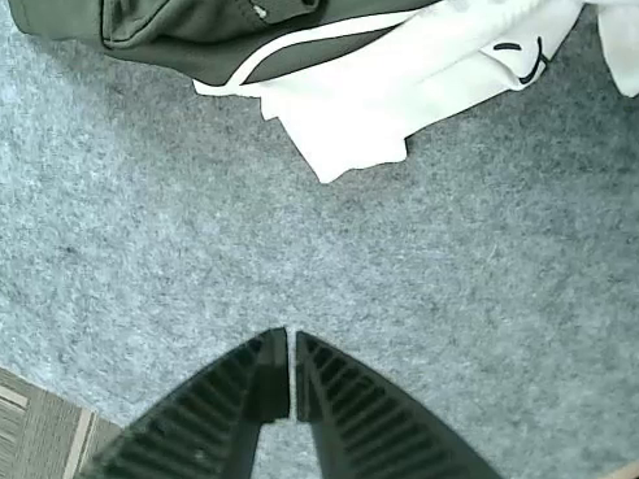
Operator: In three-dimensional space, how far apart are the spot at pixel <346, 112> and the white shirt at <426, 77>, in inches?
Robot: Roughly 1.3 inches.
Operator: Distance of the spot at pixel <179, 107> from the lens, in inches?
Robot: Roughly 10.4 inches.
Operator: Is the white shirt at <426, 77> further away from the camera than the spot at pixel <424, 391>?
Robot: No.
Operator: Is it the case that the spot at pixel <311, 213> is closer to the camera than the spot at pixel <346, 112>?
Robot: No.
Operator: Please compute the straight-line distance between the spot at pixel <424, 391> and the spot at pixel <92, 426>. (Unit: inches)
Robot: Roughly 40.6 inches.
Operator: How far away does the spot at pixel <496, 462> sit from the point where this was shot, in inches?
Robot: Roughly 10.1 inches.
